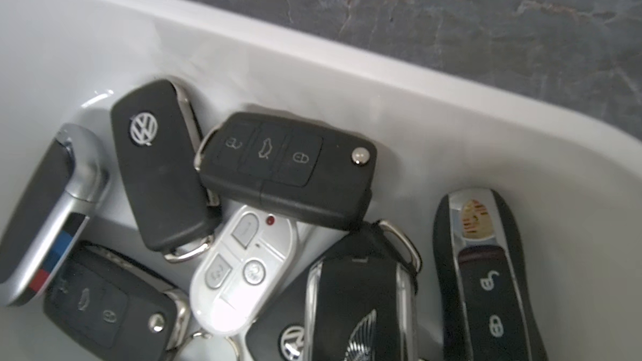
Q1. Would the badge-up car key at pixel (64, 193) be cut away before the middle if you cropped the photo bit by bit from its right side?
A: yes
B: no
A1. B

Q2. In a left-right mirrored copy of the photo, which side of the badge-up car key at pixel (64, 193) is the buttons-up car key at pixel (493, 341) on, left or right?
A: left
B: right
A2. A

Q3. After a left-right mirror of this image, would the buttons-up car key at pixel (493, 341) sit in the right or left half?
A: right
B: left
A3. B

